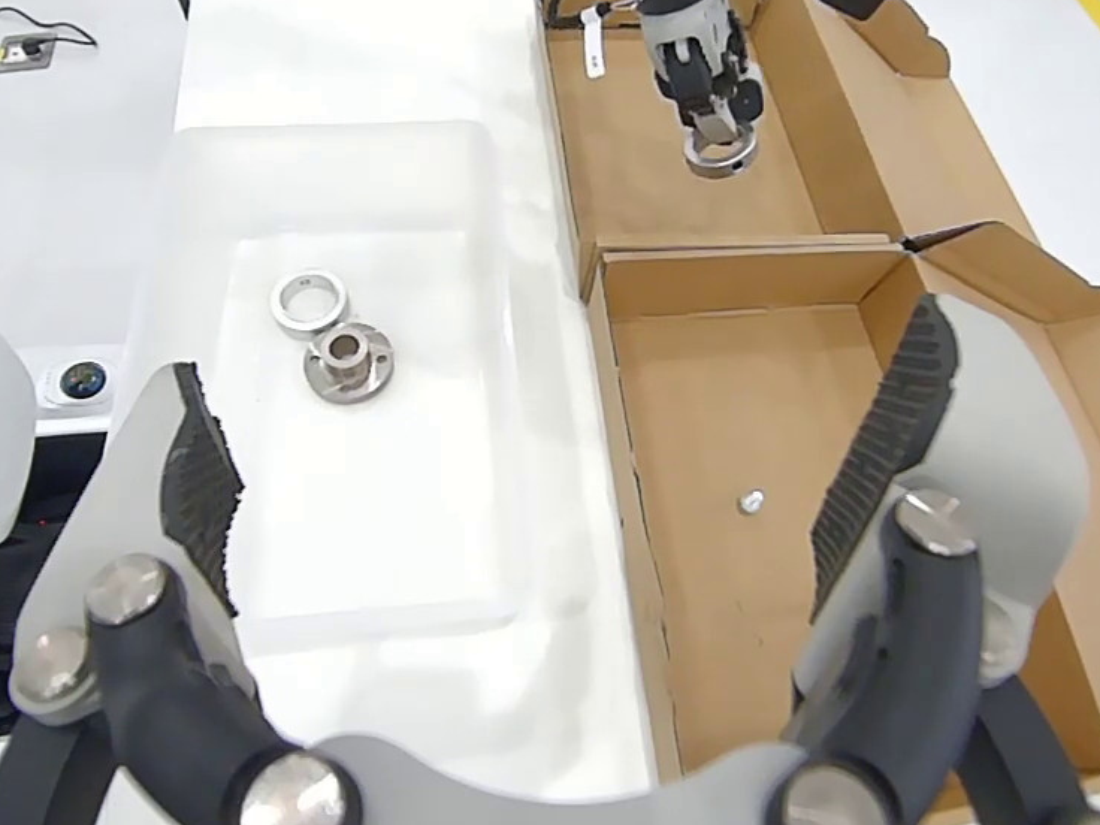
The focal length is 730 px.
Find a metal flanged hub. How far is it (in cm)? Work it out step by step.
Position in the image: (351, 362)
Edge pixels: (310, 383), (389, 344)
Size in pixels = √((389 − 310)² + (383 − 344)²) = 88 px
Actual size ≈ 5.3 cm
Distance = focal length × actual size ÷ size in pixels = 730 × 5.3 ÷ 88 = 44.0 cm
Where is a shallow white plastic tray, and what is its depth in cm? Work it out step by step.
Position in the image: (378, 520)
Edge pixels: (303, 126), (330, 644)
Size in pixels = √((330 − 303)² + (644 − 126)²) = 519 px
Actual size ≈ 30.5 cm
Distance = focal length × actual size ÷ size in pixels = 730 × 30.5 ÷ 519 = 42.9 cm
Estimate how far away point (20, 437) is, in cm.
47.0
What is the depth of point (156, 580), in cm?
7.7
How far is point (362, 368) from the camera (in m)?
0.449
